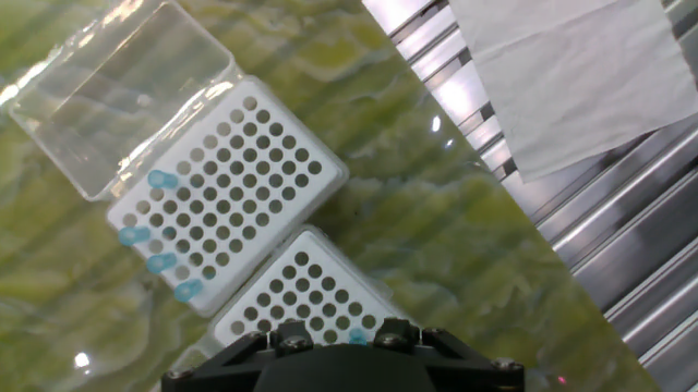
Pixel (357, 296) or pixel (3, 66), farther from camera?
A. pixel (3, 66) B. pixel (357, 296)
A
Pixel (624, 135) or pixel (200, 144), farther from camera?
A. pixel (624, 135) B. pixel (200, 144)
A
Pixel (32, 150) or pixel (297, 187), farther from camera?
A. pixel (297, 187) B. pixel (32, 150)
B
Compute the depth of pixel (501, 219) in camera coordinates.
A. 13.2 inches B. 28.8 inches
A
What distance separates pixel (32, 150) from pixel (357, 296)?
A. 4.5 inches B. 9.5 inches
B
